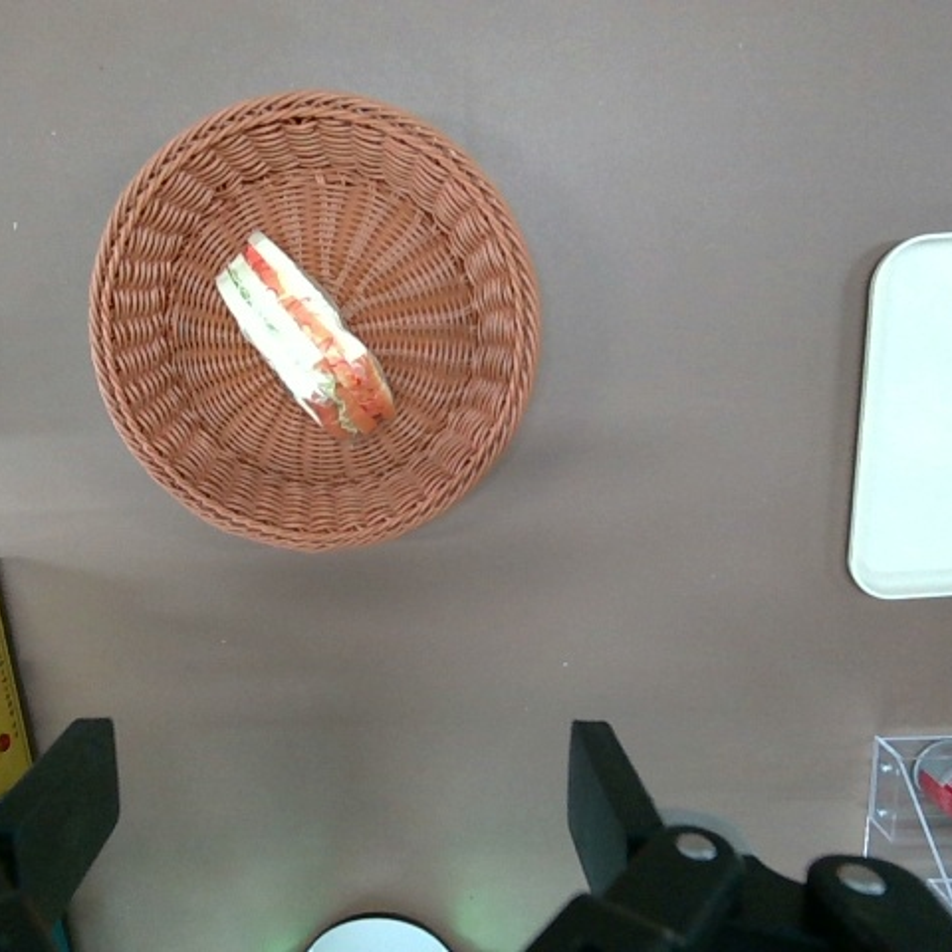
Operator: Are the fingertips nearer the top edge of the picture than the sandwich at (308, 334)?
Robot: no
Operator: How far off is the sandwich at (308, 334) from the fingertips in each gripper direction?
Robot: 4.3 centimetres to the left, then 9.2 centimetres up, then 30.1 centimetres forward
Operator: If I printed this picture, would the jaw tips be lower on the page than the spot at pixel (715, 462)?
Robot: yes
